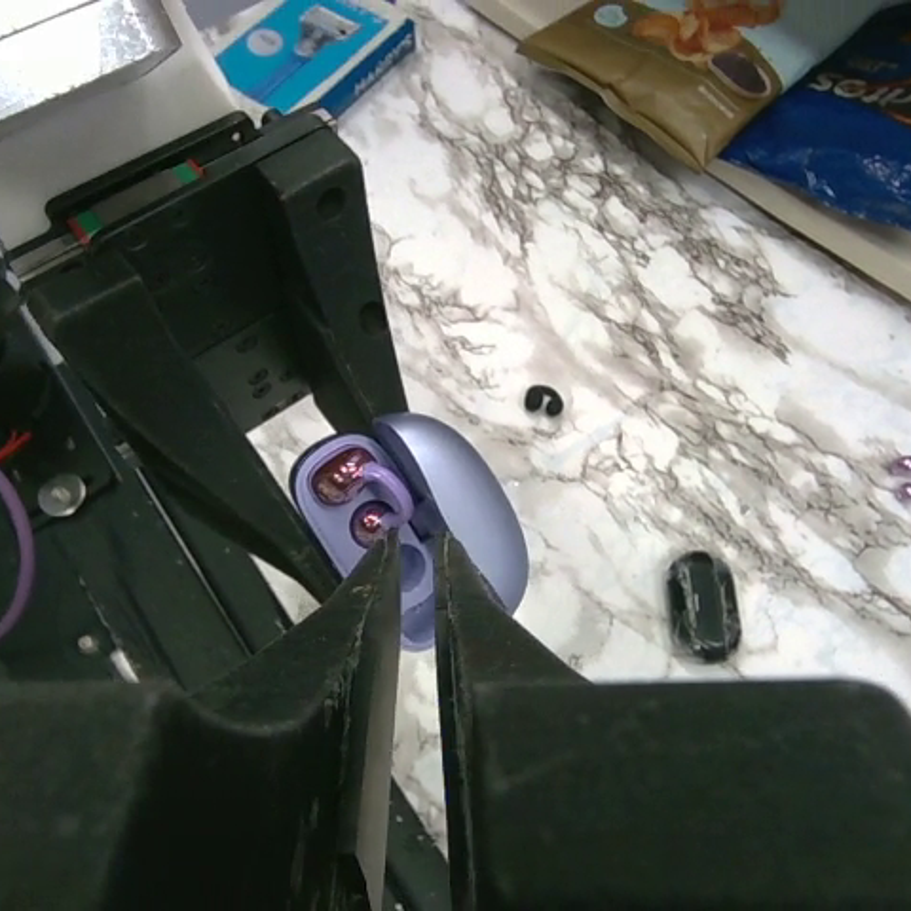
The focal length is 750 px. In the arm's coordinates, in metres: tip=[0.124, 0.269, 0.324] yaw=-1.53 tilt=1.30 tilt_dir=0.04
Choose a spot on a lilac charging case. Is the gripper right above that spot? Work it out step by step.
Lilac charging case: pixel (439, 465)
Going straight down, the gripper lands at: (442, 714)
Offset right in the picture ≈ 0.004 m
Offset up in the picture ≈ 0.028 m
Picture right, in the arm's axes = (cos(yaw), sin(yaw)) = (cos(-1.53), sin(-1.53)) = (0.041, -0.999)
Picture up, in the arm's axes = (-sin(yaw), cos(yaw)) = (0.999, 0.041)
Move = offset right × picture right + offset up × picture up = 0.004 × (0.041, -0.999) + 0.028 × (0.999, 0.041) = (0.028, -0.003) m
New position = tip + move = (0.124, 0.269) + (0.028, -0.003) = (0.152, 0.266) m
Distance to move = √(0.028² + (-0.003)²) = 0.028 m
Lined up (within 0.02 m)? 0.028 ≥ 0.02, so no
